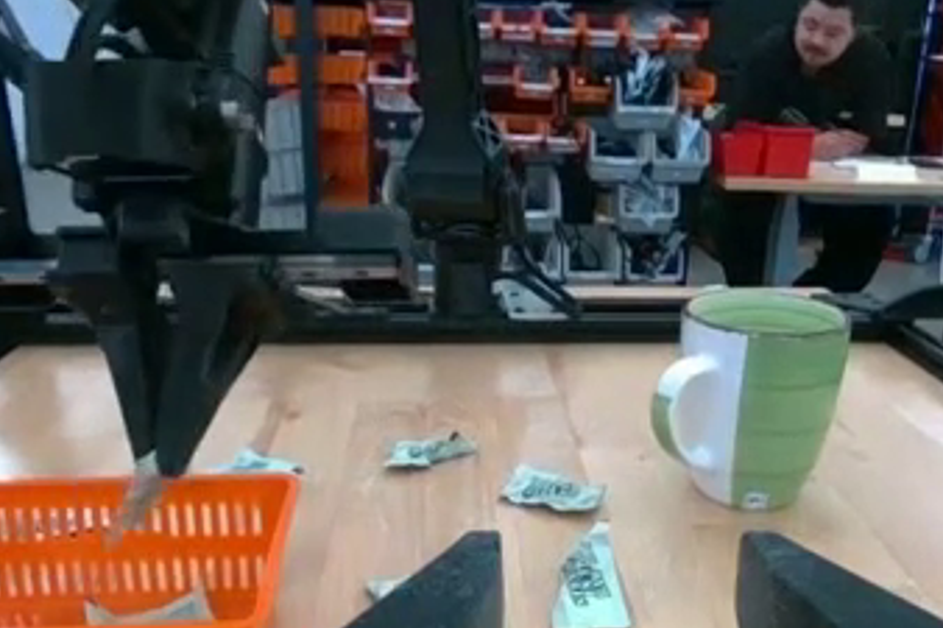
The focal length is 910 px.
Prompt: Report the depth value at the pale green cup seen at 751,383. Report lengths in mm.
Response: 452 mm

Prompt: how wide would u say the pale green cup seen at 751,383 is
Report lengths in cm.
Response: 9.1 cm

